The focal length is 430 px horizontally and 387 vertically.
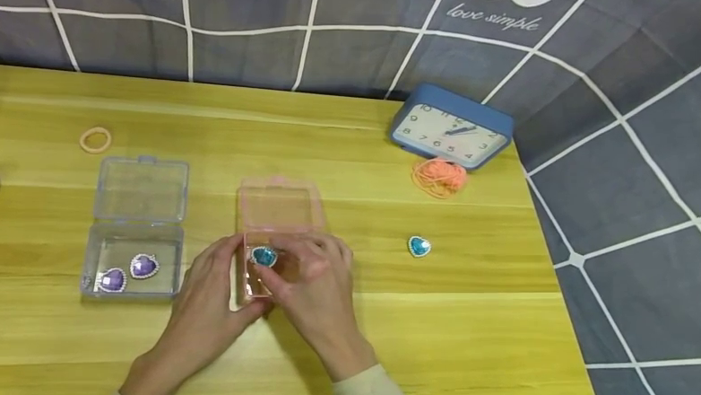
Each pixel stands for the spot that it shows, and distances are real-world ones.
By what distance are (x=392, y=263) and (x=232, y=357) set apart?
0.791ft

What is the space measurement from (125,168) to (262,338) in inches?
11.51

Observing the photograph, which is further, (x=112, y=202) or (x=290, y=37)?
(x=290, y=37)

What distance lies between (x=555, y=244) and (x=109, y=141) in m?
0.670

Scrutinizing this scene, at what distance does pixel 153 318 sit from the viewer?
43.7 centimetres

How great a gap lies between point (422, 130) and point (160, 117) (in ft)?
1.218

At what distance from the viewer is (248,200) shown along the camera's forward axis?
542 mm

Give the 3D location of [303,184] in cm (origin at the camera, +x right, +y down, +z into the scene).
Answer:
(-6.3, -2.0, 57.1)

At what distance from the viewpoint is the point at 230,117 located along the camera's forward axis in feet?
1.962

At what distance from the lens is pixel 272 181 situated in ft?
1.837

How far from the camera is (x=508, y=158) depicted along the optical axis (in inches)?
28.76

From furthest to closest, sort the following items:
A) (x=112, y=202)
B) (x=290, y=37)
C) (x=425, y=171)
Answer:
1. (x=425, y=171)
2. (x=290, y=37)
3. (x=112, y=202)

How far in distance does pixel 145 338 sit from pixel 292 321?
0.160m

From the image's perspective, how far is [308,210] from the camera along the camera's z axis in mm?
565

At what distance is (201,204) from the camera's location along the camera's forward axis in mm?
522

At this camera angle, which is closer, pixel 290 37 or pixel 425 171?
pixel 290 37

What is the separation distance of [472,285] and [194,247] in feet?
1.217

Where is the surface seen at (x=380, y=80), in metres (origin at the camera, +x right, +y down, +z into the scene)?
(0.044, -0.202, 0.687)

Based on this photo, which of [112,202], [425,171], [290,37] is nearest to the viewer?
[112,202]

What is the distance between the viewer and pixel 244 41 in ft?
1.807

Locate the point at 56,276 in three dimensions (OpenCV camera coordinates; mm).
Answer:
(-320, 97, 424)

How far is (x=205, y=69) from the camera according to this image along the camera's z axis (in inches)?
23.04
